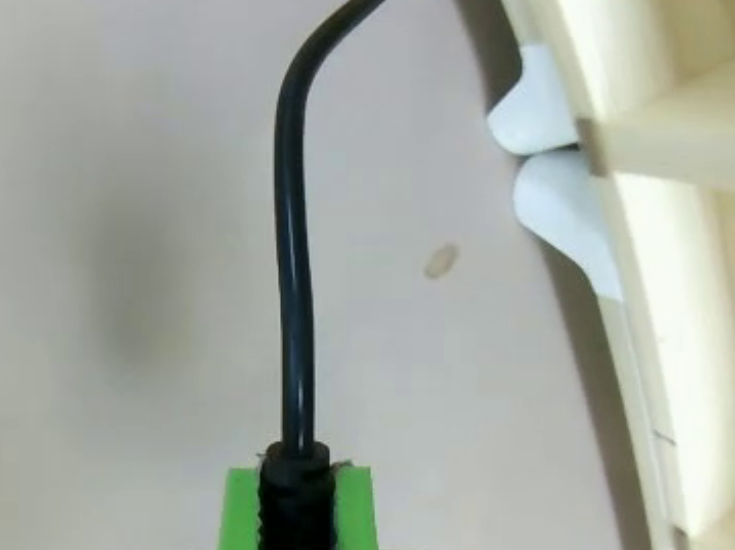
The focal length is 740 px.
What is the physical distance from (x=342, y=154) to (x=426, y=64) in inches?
1.95

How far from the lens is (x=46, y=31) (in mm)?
229

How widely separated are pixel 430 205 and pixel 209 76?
100 mm

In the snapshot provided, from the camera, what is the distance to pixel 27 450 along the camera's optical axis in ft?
0.828

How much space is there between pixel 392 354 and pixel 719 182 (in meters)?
0.151

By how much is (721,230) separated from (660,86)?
0.201 ft

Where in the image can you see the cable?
(291, 238)

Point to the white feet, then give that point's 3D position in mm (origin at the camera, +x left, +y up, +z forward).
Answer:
(541, 164), at (-71, 45, 295)

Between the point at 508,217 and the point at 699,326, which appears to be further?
the point at 508,217

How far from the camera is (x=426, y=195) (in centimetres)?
29.3

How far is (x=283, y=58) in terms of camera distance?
26.1cm

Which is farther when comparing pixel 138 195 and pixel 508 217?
pixel 508 217

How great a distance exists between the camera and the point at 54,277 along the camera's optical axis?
0.806ft

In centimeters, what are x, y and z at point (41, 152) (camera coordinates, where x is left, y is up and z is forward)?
(11.1, 4.4, 23.7)

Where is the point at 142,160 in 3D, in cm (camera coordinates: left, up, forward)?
(7.8, 4.1, 25.0)

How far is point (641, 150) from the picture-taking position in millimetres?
223

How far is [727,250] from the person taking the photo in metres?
0.265

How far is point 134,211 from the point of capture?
9.94 inches

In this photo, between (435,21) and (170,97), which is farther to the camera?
(435,21)
